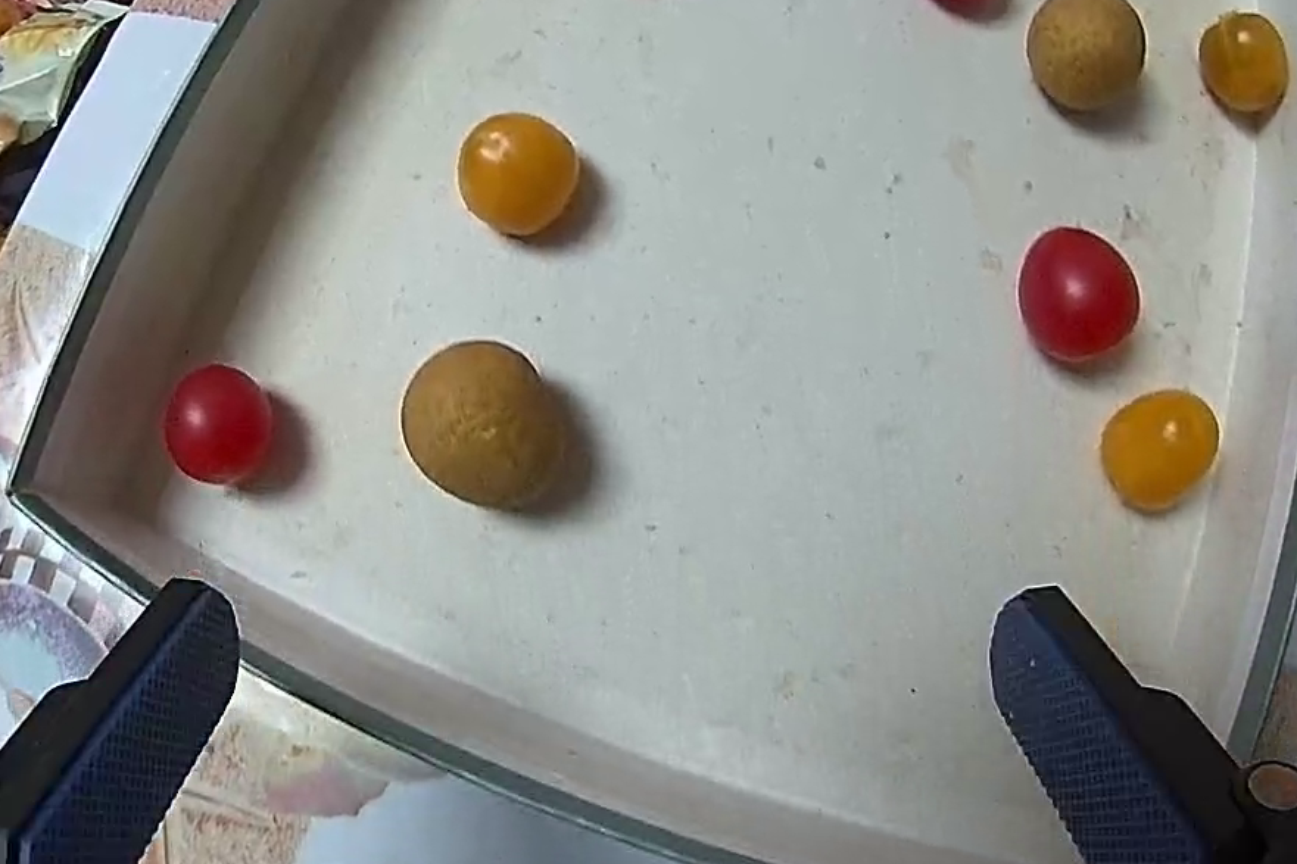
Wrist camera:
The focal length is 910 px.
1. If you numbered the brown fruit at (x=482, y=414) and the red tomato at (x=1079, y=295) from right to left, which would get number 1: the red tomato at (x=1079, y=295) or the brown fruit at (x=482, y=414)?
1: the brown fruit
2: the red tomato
2
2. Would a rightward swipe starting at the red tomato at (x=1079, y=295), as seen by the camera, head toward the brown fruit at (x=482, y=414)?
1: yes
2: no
2
